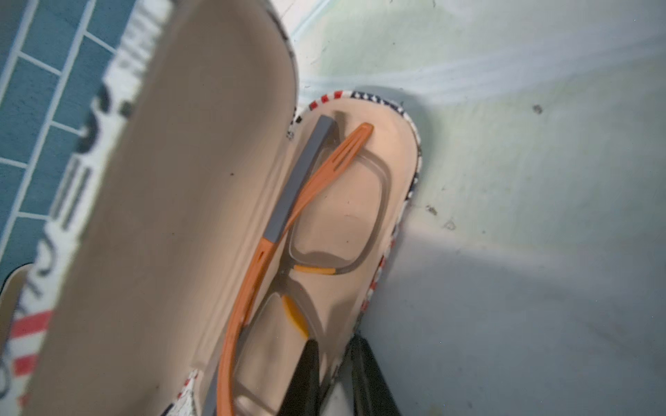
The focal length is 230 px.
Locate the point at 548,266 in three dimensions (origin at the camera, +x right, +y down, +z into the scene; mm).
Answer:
(69, 16, 75)

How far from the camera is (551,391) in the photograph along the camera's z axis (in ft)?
0.23

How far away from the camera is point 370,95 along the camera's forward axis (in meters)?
0.10

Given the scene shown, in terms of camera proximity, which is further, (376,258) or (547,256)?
(376,258)

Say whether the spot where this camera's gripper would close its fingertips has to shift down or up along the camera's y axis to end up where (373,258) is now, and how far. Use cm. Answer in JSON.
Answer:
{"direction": "up", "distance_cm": 3.2}

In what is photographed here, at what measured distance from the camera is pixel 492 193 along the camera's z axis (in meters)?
0.09

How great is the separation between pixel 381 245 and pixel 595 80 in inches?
3.48

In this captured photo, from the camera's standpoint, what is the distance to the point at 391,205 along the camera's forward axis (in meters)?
0.10

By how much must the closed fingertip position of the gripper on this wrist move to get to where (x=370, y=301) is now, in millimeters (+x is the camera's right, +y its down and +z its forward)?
(15, -15, 5)

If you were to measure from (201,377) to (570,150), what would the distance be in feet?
0.57

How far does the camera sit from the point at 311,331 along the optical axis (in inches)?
4.16

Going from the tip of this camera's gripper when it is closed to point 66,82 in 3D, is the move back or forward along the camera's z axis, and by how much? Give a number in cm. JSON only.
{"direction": "forward", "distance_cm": 22.2}

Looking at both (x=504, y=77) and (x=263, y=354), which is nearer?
(x=504, y=77)

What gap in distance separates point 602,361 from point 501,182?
0.06 metres

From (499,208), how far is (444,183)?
0.067ft

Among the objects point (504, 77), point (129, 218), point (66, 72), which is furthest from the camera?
point (66, 72)

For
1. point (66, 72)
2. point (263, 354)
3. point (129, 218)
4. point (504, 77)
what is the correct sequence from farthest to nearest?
1. point (66, 72)
2. point (263, 354)
3. point (504, 77)
4. point (129, 218)

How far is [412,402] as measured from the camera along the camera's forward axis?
86mm

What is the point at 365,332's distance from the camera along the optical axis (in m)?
0.10

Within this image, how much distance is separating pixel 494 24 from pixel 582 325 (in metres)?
0.11

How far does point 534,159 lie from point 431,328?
0.07 metres

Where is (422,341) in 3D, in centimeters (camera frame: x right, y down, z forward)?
(3.3, 4.5, 8.8)

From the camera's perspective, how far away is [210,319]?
11.3cm

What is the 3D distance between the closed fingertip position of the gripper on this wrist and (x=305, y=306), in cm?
2.2

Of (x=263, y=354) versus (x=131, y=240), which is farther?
(x=263, y=354)

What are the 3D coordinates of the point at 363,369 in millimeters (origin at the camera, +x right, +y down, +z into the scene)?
(10, 47, 76)

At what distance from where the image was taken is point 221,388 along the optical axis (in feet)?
0.34
